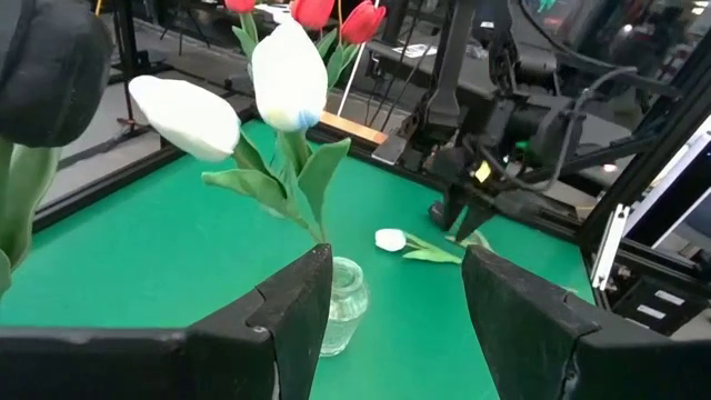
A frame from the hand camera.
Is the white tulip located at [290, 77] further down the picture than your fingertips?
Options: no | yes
no
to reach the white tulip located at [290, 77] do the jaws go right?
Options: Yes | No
No
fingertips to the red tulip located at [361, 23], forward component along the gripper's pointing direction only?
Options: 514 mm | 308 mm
308 mm
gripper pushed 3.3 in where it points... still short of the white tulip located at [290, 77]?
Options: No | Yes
No
